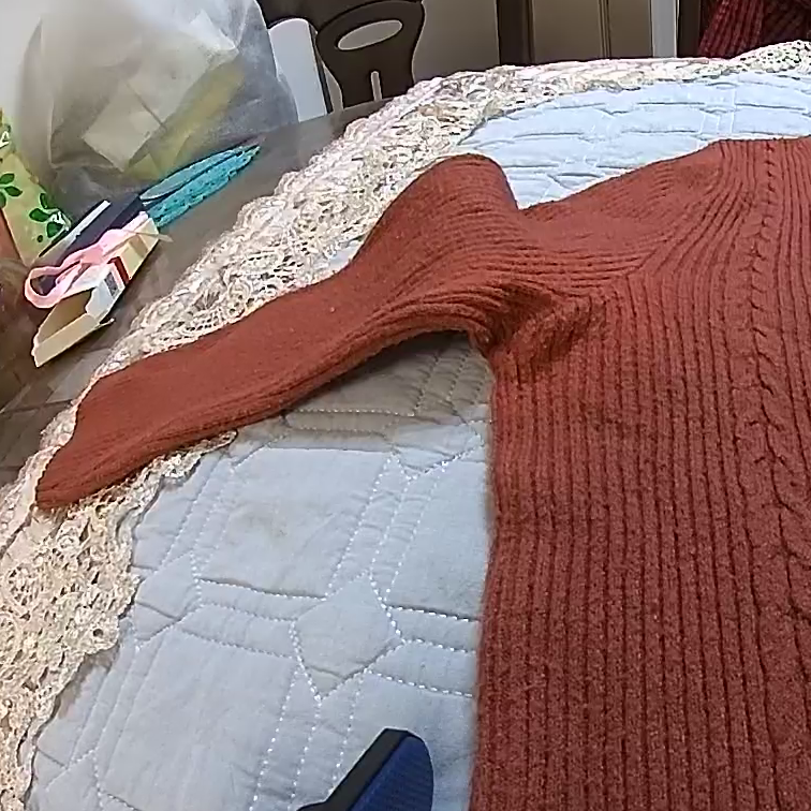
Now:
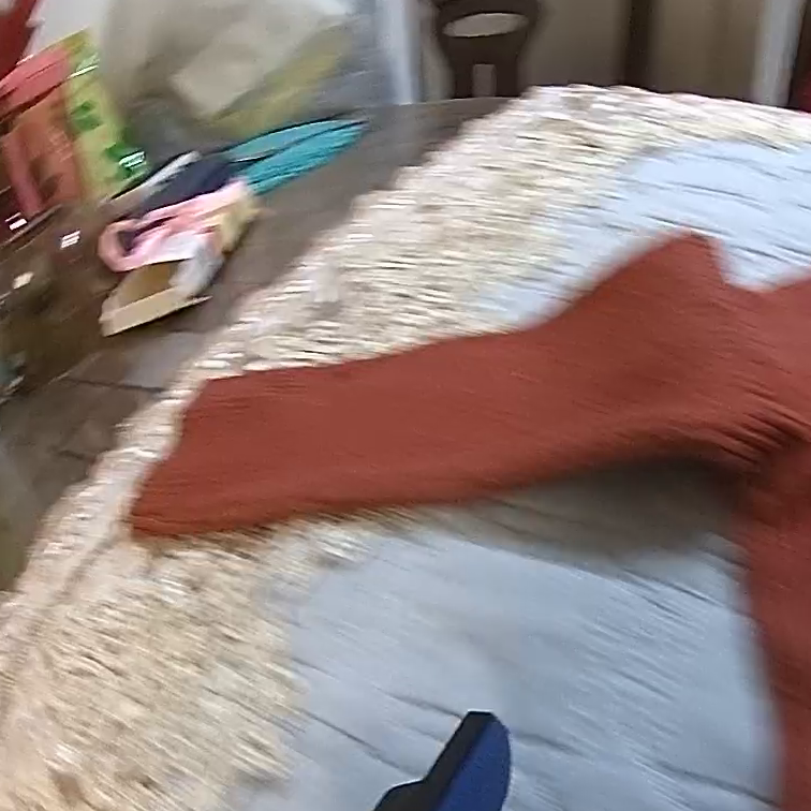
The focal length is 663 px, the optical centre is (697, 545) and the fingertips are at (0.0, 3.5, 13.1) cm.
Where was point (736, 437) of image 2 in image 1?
[469, 303]
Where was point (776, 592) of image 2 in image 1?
[509, 435]
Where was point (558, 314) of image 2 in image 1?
[359, 252]
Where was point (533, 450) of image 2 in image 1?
[320, 358]
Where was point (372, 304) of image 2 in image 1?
[239, 288]
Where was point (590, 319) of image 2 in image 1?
[377, 247]
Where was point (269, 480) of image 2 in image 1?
[135, 436]
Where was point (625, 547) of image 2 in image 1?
[394, 426]
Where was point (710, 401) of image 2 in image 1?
[451, 281]
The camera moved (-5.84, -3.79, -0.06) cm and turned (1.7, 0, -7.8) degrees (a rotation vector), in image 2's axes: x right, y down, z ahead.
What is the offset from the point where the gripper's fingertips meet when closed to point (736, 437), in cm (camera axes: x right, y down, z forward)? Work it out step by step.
Match in image 1: (469, 303)
Lens distortion: too large to triangulate
Depth by eye: about 15.5 cm
Right of the camera = (x - centre x) * depth / focal length = (736 - 697) * 15.5 / 663 = 0.9 cm
Down from the camera = (y - centre y) * depth / focal length = (437 - 545) * 15.5 / 663 = -2.5 cm
Offset = (right, down, depth) - fingertips = (0.9, -2.5, 15.5) - (0.0, 3.5, 13.1) = (0.9, -6.0, 2.4) cm
Between the fingers? no
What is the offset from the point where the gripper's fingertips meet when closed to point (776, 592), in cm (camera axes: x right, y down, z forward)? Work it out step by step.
Match in image 1: (509, 435)
Lens distortion: small
Corrected for the turn = (509, 435) rotated by (-1.7, 0, 7.8) degrees = (525, 431)
Shift in x = 525 - 776 = -251 px
Pixels from centre = 525 - 697 = -172 px
Depth = (focal length * move right - pixels from centre * move ahead) / shift = (663 * (-5.84) - (-172) * (-0.06)) / (-251) = (-3871.92 - 10.32) / (-251) = -3882.24 / (-251) = 15.5 cm
Right of the camera = (x - centre x) * depth / focal length = (776 - 697) * 15.5 / 663 = 1.8 cm
Down from the camera = (y - centre y) * depth / focal length = (592 - 545) * 15.5 / 663 = 1.1 cm
Offset = (right, down, depth) - fingertips = (1.8, 1.1, 15.5) - (0.0, 3.5, 13.1) = (1.8, -2.4, 2.4) cm
Between the fingers? no
